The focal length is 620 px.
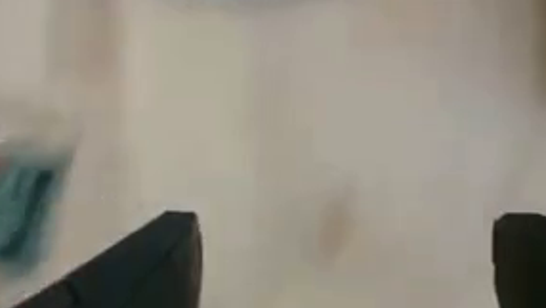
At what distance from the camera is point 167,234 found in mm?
91

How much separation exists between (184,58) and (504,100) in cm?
11.4

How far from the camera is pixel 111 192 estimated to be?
0.218 metres

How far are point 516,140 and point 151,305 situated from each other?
0.560ft

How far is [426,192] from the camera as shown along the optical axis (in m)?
0.213

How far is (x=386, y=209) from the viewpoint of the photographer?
0.213m

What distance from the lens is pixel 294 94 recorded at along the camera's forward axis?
218 mm

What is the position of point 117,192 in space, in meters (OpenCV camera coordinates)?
(-0.054, 0.013, 0.218)

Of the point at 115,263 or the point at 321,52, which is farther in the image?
the point at 321,52

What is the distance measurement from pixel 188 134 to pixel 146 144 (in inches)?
0.60

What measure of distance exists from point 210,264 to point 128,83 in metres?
0.070

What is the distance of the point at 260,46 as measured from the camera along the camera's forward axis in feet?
0.720

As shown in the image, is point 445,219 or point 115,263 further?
point 445,219

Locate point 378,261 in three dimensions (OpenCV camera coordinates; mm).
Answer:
(36, 36, 212)

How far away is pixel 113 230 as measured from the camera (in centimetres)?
21.7

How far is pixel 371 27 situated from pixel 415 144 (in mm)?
44

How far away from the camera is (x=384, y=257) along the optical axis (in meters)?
0.212

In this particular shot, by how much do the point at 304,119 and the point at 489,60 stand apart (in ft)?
0.226

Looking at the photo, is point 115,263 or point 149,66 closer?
point 115,263

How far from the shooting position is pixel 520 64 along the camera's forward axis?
0.704ft

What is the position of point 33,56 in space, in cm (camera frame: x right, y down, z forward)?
(-8.7, -3.5, 22.3)
